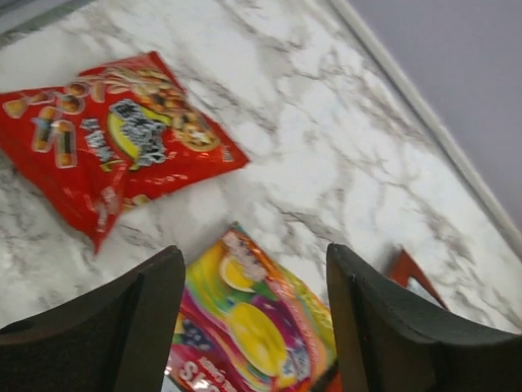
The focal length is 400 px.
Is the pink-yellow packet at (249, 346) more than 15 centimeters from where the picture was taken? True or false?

true

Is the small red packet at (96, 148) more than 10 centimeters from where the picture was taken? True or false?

true

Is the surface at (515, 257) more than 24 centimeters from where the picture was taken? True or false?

true

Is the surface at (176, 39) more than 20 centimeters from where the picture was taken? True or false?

true

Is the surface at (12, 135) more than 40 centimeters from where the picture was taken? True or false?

false

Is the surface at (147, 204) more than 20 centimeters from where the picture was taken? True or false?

true

